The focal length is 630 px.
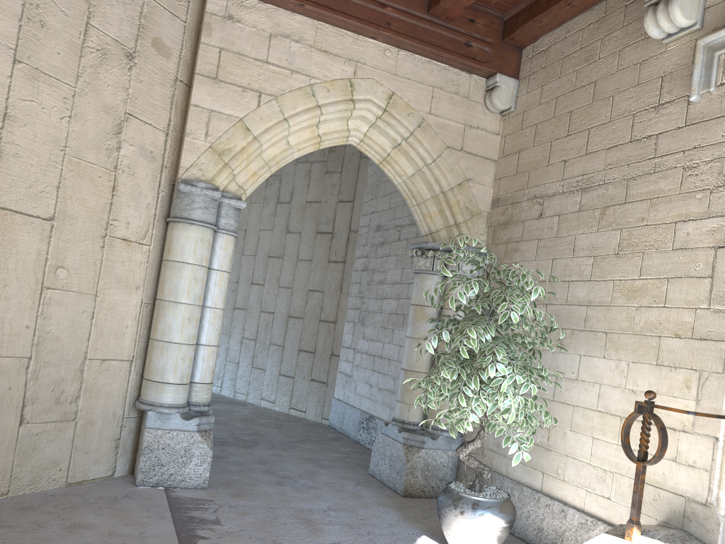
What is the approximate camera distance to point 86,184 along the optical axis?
10.7 feet

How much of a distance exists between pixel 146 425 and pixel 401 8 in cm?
301

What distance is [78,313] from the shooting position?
3290 millimetres

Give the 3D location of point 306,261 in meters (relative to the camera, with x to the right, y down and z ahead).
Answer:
(-0.64, -0.45, 7.22)

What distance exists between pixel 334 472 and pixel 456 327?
1.96 meters

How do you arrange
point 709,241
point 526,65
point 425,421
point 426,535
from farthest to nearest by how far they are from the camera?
1. point 526,65
2. point 426,535
3. point 425,421
4. point 709,241

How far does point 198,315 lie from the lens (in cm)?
369

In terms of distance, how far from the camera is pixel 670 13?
296cm

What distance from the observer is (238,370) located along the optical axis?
7722mm

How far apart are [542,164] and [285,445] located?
303cm

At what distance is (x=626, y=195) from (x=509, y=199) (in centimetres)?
106

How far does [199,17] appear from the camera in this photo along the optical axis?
12.6 ft

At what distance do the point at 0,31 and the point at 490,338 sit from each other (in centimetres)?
260

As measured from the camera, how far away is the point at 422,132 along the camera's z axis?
4240mm

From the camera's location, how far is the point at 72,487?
10.9 feet

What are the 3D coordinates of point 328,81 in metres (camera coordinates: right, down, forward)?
(-0.21, -1.40, 3.98)

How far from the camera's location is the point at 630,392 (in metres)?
3.05

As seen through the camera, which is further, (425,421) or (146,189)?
(146,189)

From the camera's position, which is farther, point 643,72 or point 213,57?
point 213,57

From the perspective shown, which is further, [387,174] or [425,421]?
[387,174]

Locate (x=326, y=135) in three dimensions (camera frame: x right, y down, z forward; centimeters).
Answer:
(-24, -109, 414)

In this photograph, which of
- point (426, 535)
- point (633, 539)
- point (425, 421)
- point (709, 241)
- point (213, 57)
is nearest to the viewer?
point (633, 539)

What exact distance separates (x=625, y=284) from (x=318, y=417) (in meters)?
4.27
